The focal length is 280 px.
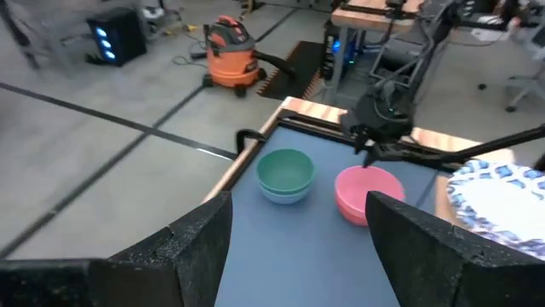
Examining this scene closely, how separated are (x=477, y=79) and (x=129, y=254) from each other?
3889 mm

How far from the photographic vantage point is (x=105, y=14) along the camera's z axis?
3.17 metres

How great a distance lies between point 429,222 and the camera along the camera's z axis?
77mm

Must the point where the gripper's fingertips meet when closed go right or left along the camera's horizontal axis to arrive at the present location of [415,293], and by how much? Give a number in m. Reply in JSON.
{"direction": "right", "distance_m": 0.029}

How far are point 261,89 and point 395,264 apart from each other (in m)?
2.96

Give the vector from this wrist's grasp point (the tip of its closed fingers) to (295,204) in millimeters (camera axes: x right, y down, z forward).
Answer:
(43, 108, 628)

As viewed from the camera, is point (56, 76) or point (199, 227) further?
point (56, 76)

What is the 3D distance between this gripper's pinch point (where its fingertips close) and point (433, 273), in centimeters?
5.1

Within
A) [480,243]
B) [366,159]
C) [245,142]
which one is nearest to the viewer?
[480,243]

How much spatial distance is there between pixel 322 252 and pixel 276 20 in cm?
471.9

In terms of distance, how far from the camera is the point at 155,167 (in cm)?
210.7

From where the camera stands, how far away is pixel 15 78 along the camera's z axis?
10.436ft

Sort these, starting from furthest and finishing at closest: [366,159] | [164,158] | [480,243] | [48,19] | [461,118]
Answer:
[48,19]
[461,118]
[164,158]
[366,159]
[480,243]

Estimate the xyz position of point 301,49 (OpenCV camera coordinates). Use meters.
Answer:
(0.359, -1.434, 3.708)

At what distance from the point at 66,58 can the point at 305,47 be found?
2.91 m

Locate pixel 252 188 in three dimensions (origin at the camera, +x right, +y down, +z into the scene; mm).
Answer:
(-64, 89, 782)

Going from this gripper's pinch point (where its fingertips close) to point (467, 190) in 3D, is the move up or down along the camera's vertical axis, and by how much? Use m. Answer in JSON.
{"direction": "down", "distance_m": 0.045}

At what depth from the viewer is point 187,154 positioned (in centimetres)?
221.6

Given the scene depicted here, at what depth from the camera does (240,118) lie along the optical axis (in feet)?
8.48

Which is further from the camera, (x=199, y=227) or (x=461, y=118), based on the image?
(x=461, y=118)

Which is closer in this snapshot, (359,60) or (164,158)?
(164,158)

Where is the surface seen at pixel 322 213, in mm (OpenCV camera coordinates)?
(122, 148, 716)

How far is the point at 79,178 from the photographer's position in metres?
2.02

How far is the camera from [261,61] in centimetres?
336.7

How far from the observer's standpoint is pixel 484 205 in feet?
1.69

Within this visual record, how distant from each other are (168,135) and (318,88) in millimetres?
1581

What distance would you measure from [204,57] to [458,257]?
3.91m
